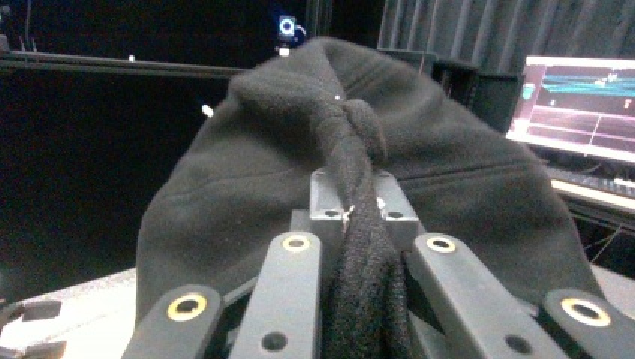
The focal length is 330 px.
**Question:** Tell me by how much the lit monitor seen at (577, 105) is farther from the camera than the hat seen at (352, 172).
**Answer:** The depth of the lit monitor seen at (577, 105) minus the depth of the hat seen at (352, 172) comes out to 115.8cm.

**Question:** From the hat seen at (352, 172), how far is the point at (90, 123)?
**Answer:** As the crow flies, the hat seen at (352, 172) to the point at (90, 123) is 121.8cm.

**Question:** Which object, the point at (581, 208) or the point at (105, 174), has more distance to the camera?
**Answer:** Comparing the point at (105, 174) and the point at (581, 208), the more distant object is the point at (105, 174).

